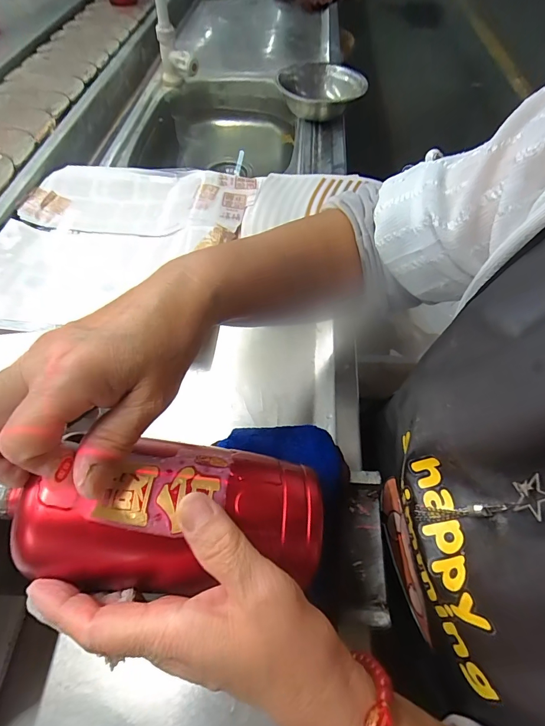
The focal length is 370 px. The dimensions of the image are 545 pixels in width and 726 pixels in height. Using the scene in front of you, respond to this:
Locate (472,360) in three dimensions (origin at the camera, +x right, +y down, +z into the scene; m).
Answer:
(0.119, -0.002, 0.221)

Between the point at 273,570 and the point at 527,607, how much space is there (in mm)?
112

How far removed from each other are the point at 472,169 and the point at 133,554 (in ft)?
1.000

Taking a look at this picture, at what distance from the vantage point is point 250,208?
522 mm

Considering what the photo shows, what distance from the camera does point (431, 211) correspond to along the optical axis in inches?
9.74

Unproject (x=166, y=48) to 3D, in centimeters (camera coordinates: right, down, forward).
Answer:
(-23.5, -69.7, 81.7)

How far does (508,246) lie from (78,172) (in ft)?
2.038

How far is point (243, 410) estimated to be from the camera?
0.369 meters

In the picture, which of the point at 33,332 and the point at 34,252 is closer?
the point at 33,332

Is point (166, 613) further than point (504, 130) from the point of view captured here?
No

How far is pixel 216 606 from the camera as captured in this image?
171 millimetres

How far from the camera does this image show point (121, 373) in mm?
170

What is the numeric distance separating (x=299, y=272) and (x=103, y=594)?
22.1 centimetres

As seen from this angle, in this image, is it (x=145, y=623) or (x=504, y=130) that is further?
(x=504, y=130)

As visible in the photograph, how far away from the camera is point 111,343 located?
0.172 meters

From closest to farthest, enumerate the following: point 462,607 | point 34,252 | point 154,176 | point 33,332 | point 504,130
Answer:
point 462,607, point 504,130, point 33,332, point 34,252, point 154,176

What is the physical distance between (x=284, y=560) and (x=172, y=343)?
5.31 inches

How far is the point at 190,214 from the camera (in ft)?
1.678

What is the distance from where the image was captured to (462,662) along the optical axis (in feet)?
0.671

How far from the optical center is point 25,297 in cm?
46.1

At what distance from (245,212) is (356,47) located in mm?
1592

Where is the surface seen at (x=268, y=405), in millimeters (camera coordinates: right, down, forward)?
(-4, 42, 370)

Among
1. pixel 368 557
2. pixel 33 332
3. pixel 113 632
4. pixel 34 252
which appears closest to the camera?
pixel 113 632
